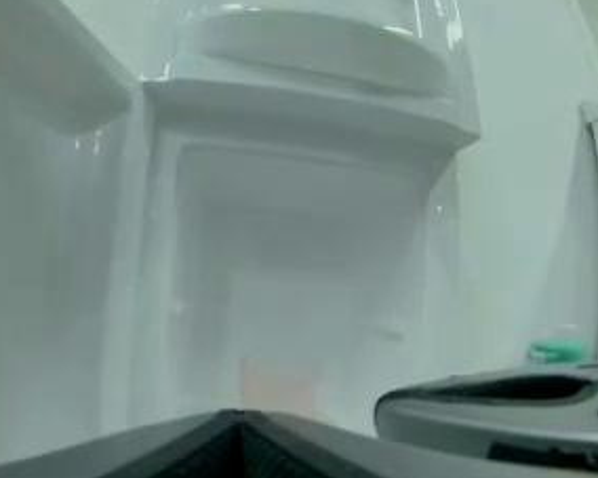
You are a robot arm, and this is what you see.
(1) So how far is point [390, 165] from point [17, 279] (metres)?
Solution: 0.298 m
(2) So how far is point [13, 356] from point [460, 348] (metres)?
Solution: 0.581 m
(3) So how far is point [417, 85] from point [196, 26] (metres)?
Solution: 0.177 m
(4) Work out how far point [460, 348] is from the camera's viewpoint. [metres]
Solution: 0.499 m
